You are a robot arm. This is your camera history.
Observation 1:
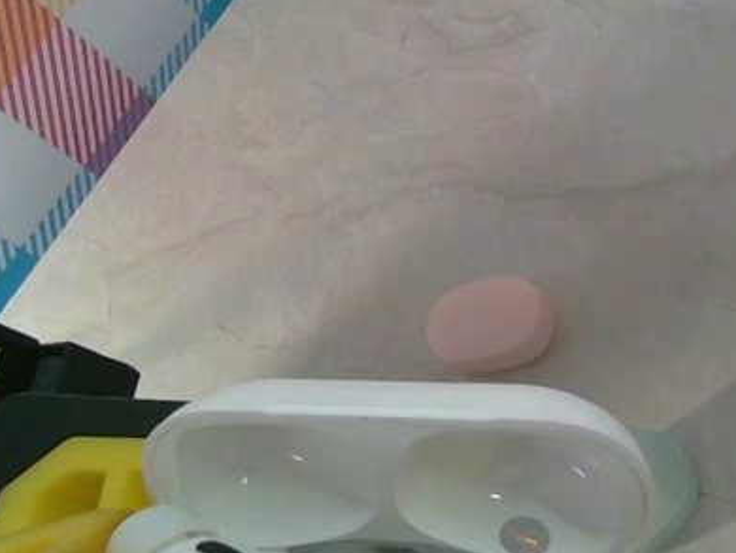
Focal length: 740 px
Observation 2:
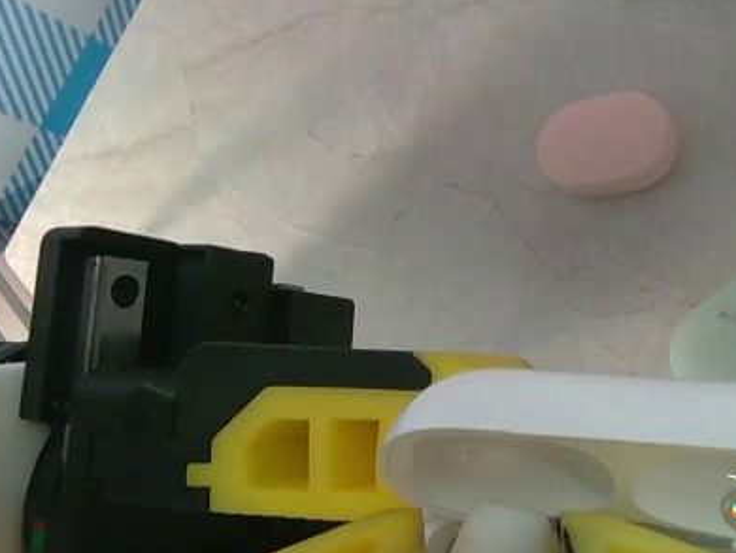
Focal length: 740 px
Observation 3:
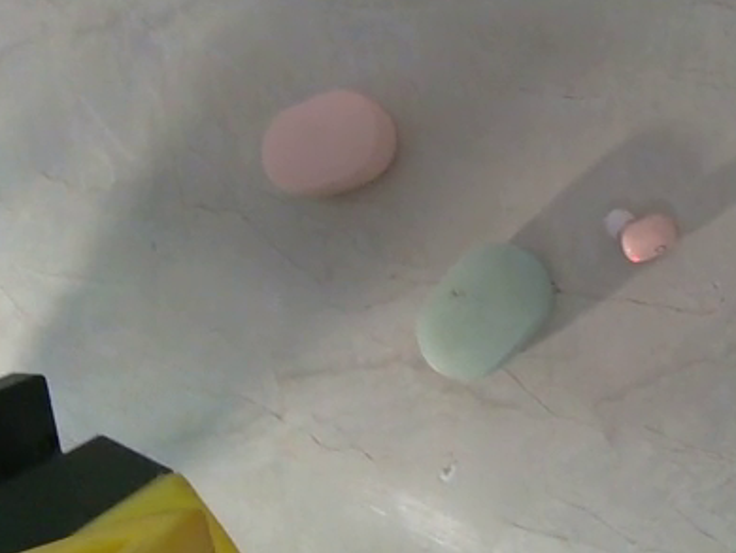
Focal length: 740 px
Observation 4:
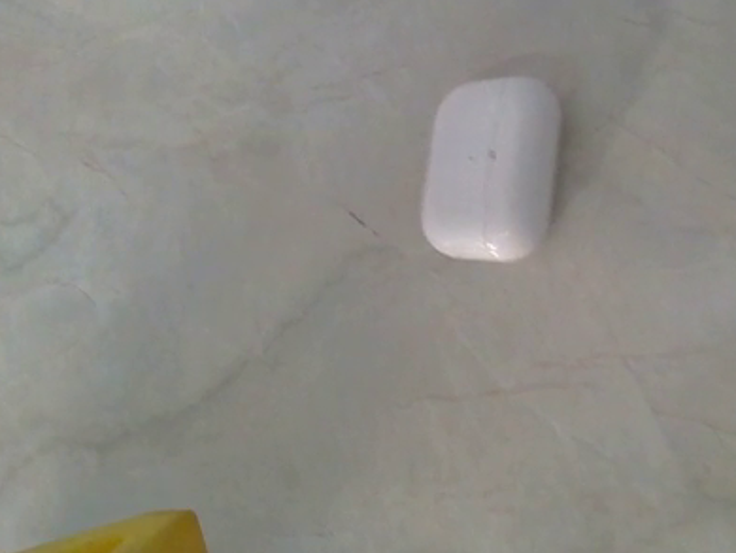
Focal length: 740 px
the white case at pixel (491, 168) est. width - 43 mm
